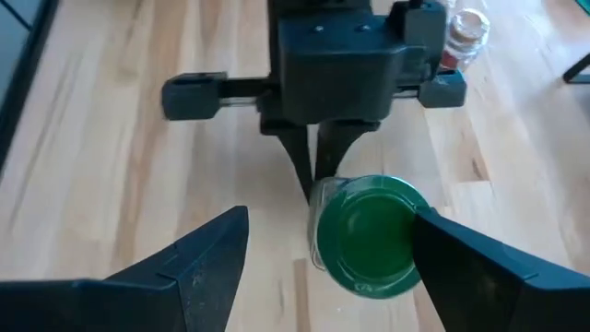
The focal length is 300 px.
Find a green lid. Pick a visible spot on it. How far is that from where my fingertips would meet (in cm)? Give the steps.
Where the fingertips would meet: pixel (329, 218), depth ≈ 10.9 cm
Green lid: pixel (363, 239), depth ≈ 10.0 cm
Ahead = object depth - fingertip depth = 10.0 - 10.9 = -0.9 cm
Right of the fingertips ≈ 1.1 cm
Down from the fingertips ≈ 0.5 cm
Total distance = √(ahead² + right² + down²) = √((-0.9)² + 1.1² + 0.5²) = 1.5 cm
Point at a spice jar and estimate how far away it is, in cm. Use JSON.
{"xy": [467, 30], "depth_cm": 24.3}
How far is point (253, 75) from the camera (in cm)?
28.9
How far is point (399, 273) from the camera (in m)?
0.101
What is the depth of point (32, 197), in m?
0.234
